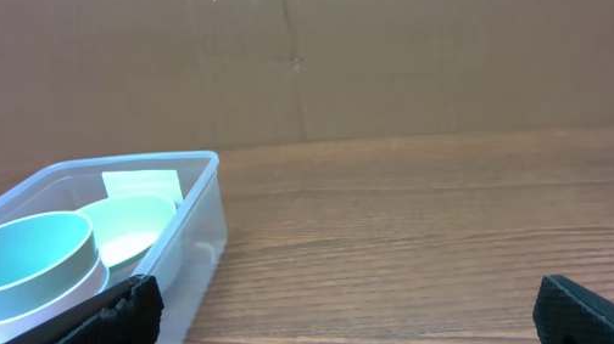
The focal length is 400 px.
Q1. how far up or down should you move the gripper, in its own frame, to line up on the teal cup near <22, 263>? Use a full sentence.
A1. In the gripper frame, the vertical correction needed to align with the teal cup near <22, 263> is 10 cm down.

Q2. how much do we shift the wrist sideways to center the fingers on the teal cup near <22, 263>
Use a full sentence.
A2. Seen from the wrist camera, the teal cup near <22, 263> is offset from the fingertips by 21 cm left.

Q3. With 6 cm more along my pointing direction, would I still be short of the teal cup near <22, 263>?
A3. Yes.

